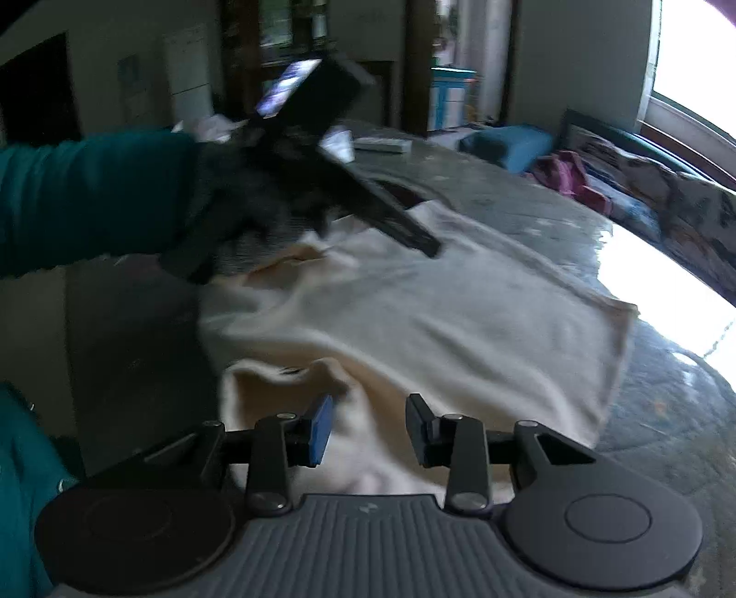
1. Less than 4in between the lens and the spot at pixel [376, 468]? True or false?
false
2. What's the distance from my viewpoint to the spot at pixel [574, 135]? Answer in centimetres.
130.0cm
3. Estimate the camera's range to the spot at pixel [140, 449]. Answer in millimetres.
182mm
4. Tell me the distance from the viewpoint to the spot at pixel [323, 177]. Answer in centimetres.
18.8cm
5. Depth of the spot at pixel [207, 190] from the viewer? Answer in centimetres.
20.1cm
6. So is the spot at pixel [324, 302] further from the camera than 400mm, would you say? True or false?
false
